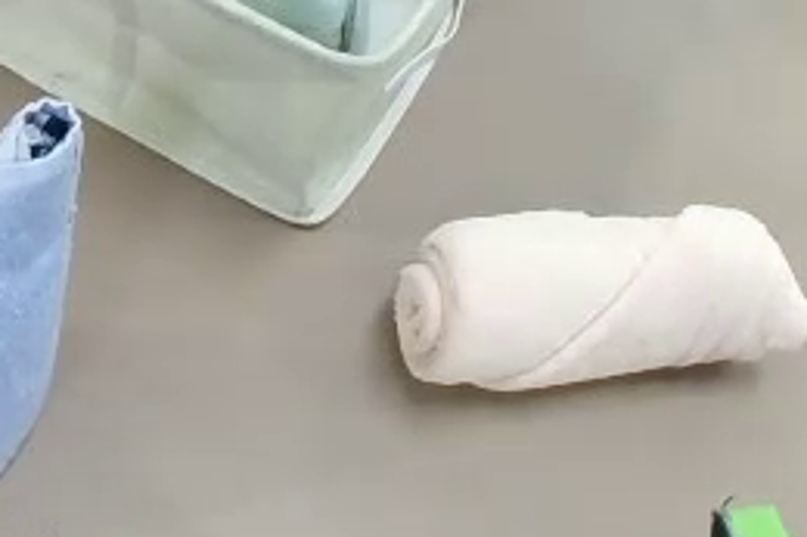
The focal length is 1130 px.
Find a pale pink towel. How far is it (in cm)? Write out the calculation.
Location: (522, 299)
Endpoints: (591, 218), (608, 372)
Apparent size = √((608 − 591)² + (372 − 218)²) = 155 px
Physical size ≈ 8.1 cm
Depth = focal length × physical size ÷ apparent size = 1130 × 8.1 ÷ 155 = 59.1 cm
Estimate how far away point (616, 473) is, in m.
0.58
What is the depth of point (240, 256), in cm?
60.7
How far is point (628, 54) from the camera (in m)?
0.75
